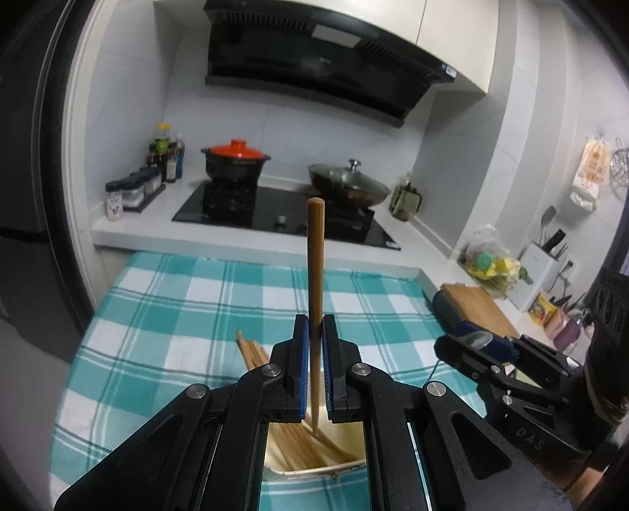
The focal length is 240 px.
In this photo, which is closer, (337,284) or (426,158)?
(337,284)

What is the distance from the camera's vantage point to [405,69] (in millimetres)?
669

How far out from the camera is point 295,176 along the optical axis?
3.603 feet

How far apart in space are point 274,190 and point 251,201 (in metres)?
0.265

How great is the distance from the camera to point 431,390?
0.061 meters

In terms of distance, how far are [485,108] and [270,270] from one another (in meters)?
1.025

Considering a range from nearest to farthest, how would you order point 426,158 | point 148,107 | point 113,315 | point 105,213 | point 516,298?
point 113,315 → point 105,213 → point 148,107 → point 516,298 → point 426,158

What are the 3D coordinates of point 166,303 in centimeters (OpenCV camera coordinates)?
(-30.9, 9.1, 44.0)

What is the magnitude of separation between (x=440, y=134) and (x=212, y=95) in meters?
1.057

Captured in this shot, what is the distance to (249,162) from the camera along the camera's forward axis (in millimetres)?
713

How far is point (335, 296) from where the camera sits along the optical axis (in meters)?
0.606

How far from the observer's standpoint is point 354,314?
568 millimetres

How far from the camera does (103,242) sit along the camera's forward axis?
1.623ft

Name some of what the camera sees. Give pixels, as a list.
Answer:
- single brown wooden chopstick (315, 267)

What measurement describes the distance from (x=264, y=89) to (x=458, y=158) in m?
0.872

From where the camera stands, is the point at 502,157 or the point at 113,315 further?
the point at 502,157

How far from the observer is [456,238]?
848 millimetres

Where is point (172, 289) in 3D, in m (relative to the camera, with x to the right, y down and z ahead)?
(-0.312, 0.066, 0.477)
